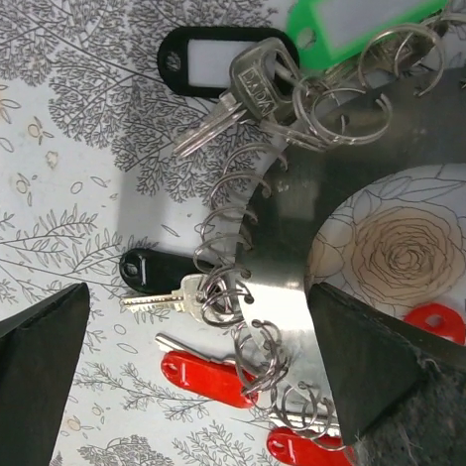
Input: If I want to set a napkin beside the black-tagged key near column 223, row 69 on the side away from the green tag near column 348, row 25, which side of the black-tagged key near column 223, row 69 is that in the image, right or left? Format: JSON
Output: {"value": "left"}
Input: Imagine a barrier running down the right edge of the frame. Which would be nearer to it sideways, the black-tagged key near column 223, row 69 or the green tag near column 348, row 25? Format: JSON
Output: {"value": "the green tag"}
